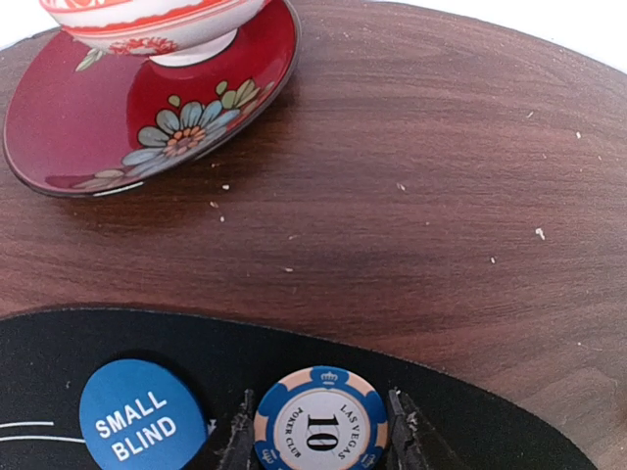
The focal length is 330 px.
the depth at pixel column 245, row 88? Roughly is fine. ~0.13 m.
Pixel column 408, row 98 to pixel column 361, row 198, how far? Roughly is fine. ~0.06 m.
Which has the larger depth value, pixel column 205, row 278 or pixel column 77, row 83? Pixel column 77, row 83.
